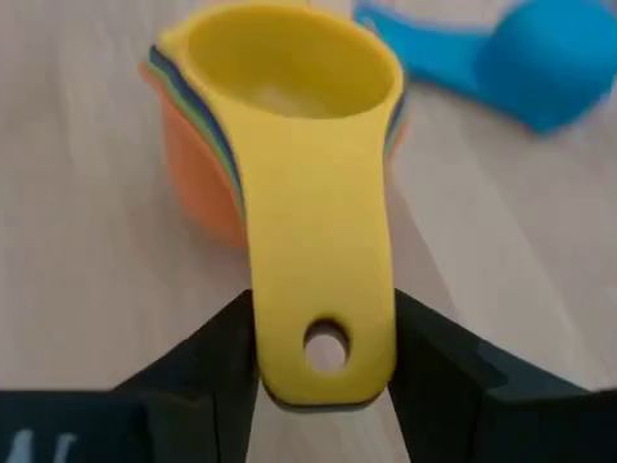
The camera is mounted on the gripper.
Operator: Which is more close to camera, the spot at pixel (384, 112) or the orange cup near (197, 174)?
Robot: Of the spot at pixel (384, 112) and the orange cup near (197, 174), the lower depth value goes to the spot at pixel (384, 112).
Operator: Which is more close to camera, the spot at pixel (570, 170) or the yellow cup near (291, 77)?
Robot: Of the spot at pixel (570, 170) and the yellow cup near (291, 77), the lower depth value goes to the yellow cup near (291, 77).
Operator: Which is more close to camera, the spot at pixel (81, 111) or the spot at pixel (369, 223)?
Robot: Of the spot at pixel (81, 111) and the spot at pixel (369, 223), the lower depth value goes to the spot at pixel (369, 223).
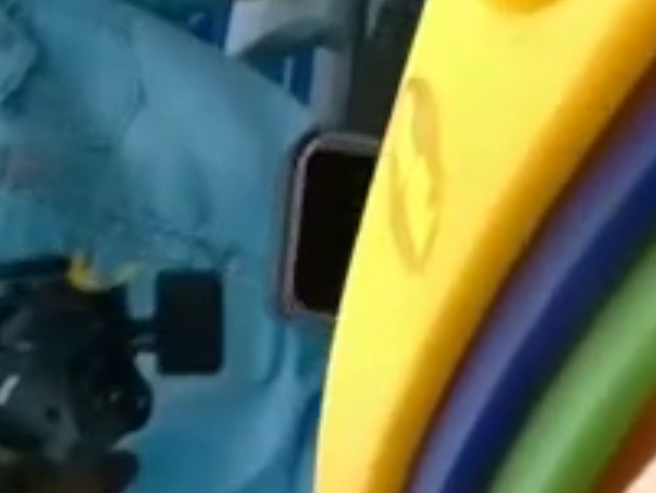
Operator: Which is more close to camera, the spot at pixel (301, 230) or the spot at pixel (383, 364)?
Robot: Of the spot at pixel (301, 230) and the spot at pixel (383, 364), the lower depth value goes to the spot at pixel (383, 364).
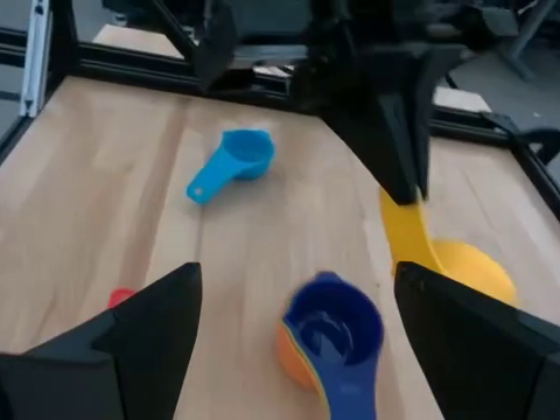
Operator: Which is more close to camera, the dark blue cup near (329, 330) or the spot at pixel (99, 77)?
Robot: Of the dark blue cup near (329, 330) and the spot at pixel (99, 77), the lower depth value goes to the dark blue cup near (329, 330).
